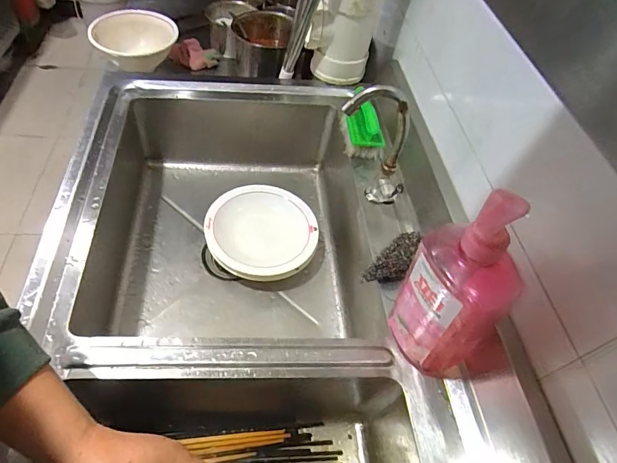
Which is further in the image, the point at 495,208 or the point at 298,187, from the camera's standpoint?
the point at 298,187

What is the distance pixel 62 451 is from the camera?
310mm

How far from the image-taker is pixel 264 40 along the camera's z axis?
1033 mm

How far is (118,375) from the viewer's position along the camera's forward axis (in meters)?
0.460

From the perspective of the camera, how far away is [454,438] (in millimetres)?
508

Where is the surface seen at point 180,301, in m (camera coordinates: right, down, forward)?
(-0.227, 0.124, 0.712)

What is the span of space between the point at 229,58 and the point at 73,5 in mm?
1935

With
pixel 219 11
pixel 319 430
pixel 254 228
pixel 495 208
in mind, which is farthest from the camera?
pixel 219 11

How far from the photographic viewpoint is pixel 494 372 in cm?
57.3

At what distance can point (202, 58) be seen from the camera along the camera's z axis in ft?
3.268

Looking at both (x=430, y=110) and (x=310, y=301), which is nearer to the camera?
(x=310, y=301)

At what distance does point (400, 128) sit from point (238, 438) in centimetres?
49.7

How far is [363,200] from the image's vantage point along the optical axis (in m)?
0.708

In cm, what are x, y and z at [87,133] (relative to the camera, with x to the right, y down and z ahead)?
(-38.1, -17.0, 67.8)

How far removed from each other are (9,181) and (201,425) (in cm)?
187.7

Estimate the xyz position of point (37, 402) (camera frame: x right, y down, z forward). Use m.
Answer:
(-0.219, 0.139, 0.312)

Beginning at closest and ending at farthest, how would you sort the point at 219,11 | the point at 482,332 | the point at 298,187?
the point at 482,332
the point at 298,187
the point at 219,11

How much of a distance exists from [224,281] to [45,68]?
2.100 m

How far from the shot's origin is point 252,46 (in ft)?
3.009

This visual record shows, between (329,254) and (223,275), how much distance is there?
0.689 ft

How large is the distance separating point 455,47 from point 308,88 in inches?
10.83

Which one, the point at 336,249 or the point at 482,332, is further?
the point at 336,249

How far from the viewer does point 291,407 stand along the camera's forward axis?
61.9 centimetres
